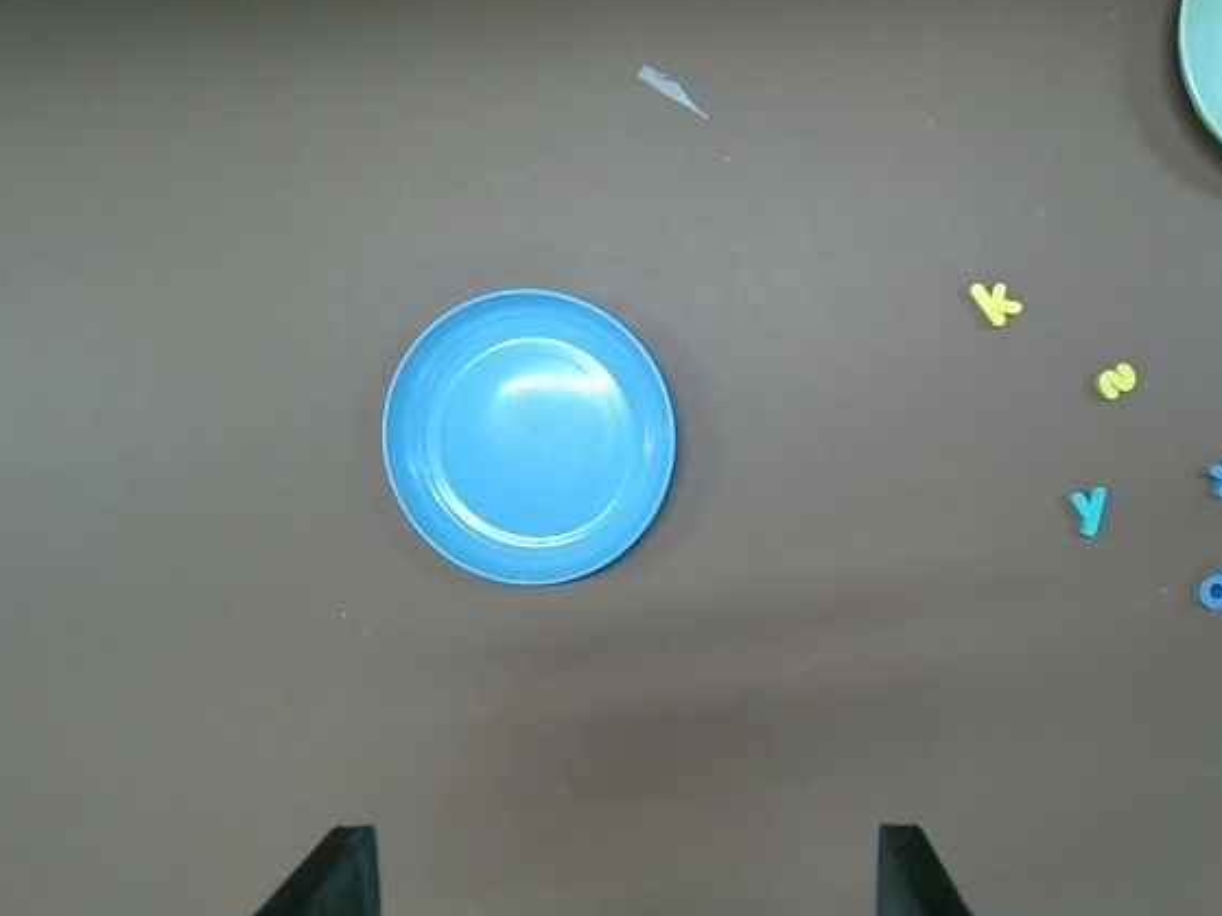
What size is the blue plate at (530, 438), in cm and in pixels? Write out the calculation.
True span ≈ 20.0 cm
Opposite edges: (424, 331), (634, 541)
Span in the image = √((634 - 424)² + (541 - 331)²) = 297 px
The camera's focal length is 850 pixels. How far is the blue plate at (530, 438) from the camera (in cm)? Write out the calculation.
Distance = focal length × true span / span in the image = 850 × 20.0 / 297 = 57.2 cm
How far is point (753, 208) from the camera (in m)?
0.57
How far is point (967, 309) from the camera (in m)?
0.58
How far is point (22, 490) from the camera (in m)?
0.60
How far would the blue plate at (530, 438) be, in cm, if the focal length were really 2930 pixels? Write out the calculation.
Distance = focal length × true span / span in the image = 2930 × 20.0 / 297 = 197.3 cm
